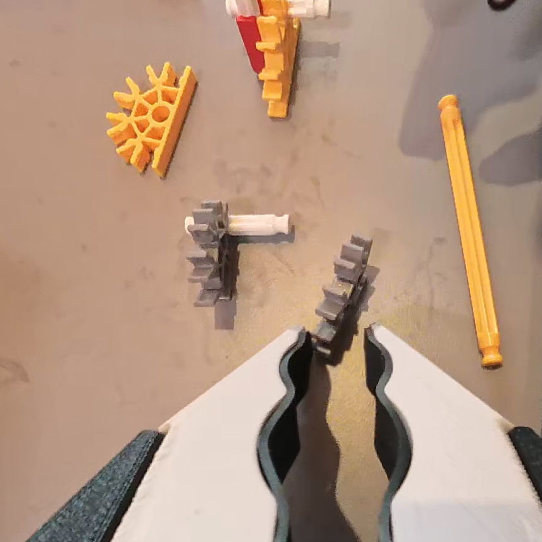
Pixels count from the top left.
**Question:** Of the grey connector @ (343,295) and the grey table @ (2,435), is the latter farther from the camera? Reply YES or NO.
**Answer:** YES.

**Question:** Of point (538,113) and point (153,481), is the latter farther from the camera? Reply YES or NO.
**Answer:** NO.

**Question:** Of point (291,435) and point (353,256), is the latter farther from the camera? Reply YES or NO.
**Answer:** YES.

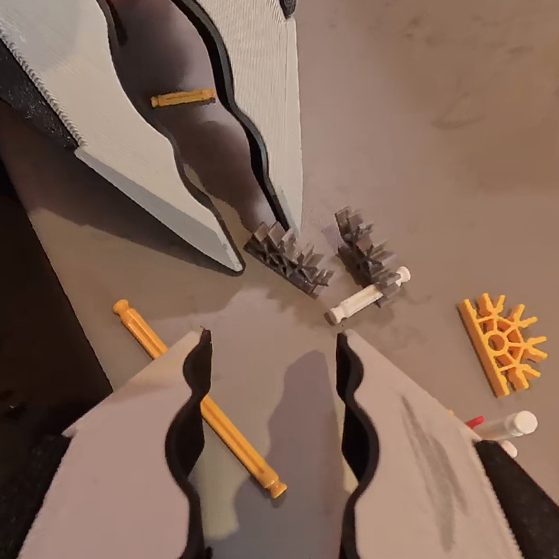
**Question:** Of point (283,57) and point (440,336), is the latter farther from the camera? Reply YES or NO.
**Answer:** YES.

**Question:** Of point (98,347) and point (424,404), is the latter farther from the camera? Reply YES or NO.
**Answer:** NO.

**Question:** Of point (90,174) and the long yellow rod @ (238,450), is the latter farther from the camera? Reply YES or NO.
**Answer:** NO.

